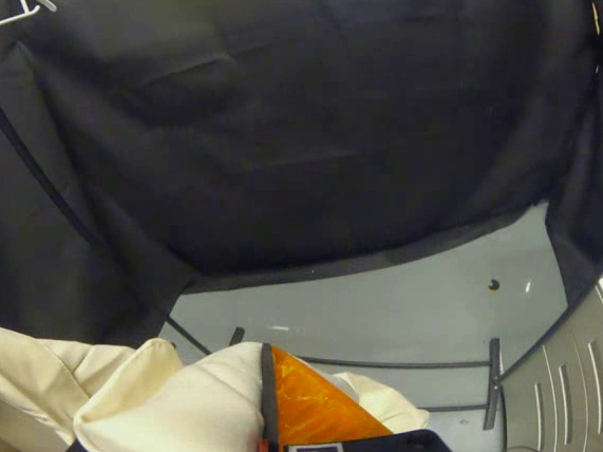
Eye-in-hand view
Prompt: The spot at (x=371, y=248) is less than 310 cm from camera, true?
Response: yep

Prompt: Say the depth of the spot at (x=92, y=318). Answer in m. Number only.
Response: 1.150

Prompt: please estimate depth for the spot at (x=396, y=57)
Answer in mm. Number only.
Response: 739

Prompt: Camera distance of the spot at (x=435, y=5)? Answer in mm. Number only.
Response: 622

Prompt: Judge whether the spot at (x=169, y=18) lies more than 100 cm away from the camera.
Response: nope

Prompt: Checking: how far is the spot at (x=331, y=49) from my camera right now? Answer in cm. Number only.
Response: 72.6

